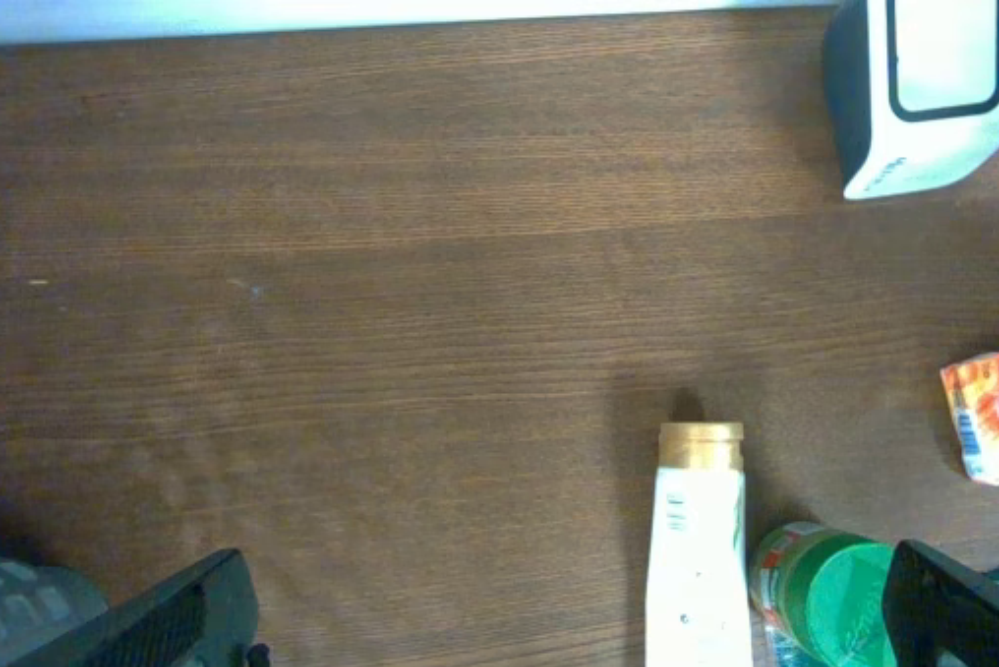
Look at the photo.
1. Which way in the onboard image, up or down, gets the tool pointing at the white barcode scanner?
up
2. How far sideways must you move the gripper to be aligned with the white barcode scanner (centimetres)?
right 19.4
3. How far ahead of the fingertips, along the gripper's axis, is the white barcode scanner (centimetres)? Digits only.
32.6
